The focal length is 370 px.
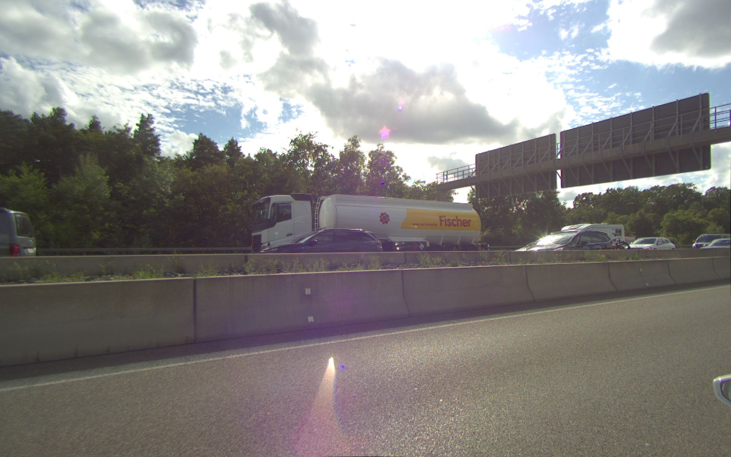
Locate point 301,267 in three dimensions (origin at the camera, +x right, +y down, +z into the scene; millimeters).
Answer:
(-1233, 649, 6952)

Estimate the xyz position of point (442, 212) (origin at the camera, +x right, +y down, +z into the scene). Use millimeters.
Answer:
(4166, -1030, 21118)

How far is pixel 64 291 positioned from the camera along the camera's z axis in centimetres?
448

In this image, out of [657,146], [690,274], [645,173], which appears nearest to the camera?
[690,274]

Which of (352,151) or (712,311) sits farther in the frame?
(352,151)

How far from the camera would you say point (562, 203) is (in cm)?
5600

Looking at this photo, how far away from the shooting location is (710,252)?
17.3m

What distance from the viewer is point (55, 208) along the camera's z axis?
29164 mm

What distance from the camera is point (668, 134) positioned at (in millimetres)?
21889

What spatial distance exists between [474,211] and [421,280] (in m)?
16.3

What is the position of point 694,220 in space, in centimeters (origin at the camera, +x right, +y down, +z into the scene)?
(6950, -228, 7983)

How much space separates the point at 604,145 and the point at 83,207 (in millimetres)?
38008

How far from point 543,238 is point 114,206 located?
50.5m

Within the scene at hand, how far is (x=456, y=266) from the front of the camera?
767 centimetres

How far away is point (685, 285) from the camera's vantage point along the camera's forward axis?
11231 millimetres

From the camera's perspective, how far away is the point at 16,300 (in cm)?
425

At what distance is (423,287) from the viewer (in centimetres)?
718

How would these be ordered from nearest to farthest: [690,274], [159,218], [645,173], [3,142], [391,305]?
1. [391,305]
2. [690,274]
3. [645,173]
4. [159,218]
5. [3,142]

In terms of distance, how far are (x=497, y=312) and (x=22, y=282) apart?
7.33m

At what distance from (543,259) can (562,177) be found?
2185 cm

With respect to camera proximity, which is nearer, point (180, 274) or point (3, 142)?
point (180, 274)

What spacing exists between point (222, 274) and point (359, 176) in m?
37.3

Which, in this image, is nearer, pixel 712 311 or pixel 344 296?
pixel 344 296
